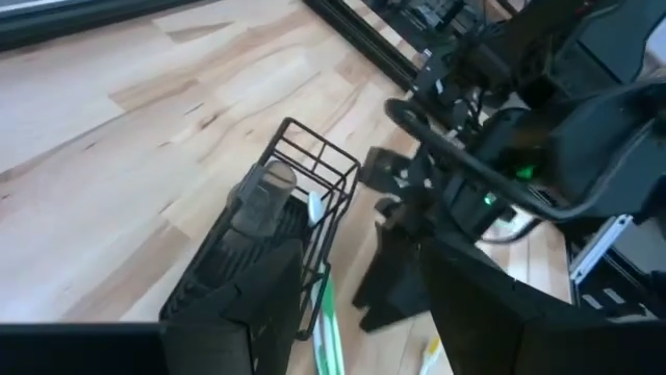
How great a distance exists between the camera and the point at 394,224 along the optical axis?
0.946ft

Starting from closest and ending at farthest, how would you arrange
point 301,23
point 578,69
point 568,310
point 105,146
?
point 568,310 < point 578,69 < point 105,146 < point 301,23

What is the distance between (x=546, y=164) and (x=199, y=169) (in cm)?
28.2

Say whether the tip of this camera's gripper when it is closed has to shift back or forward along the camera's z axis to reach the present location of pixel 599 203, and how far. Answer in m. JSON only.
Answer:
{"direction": "forward", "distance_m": 0.069}

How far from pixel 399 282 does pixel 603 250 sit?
0.538m

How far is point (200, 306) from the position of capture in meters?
0.063

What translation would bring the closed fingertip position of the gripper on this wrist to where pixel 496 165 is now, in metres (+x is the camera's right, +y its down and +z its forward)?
(0.109, -0.038, 0.137)

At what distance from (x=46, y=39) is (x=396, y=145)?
1.384 ft

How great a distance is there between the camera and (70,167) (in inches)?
10.33

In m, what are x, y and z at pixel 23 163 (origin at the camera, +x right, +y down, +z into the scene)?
(-0.231, -0.021, 0.248)

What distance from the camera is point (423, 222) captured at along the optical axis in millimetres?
254

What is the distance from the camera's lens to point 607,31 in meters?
0.243

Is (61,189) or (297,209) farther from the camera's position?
(297,209)

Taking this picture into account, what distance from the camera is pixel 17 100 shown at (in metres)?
0.268

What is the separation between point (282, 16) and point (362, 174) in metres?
0.389

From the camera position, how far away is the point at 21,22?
0.288 metres

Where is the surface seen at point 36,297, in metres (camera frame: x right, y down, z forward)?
(-0.191, 0.068, 0.214)

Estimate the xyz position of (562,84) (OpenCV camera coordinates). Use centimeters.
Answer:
(15.8, -7.4, 23.2)

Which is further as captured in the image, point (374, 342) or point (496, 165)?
point (374, 342)

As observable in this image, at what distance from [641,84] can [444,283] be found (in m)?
0.183

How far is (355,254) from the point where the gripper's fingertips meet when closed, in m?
0.260

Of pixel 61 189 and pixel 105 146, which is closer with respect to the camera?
pixel 61 189

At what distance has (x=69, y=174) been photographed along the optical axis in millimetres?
260

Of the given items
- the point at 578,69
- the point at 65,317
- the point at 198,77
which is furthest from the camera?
the point at 198,77

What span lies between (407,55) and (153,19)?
1.573ft

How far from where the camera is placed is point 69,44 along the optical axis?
31.8 centimetres

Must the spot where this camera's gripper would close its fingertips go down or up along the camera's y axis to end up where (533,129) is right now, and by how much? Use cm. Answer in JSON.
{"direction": "up", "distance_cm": 5.8}
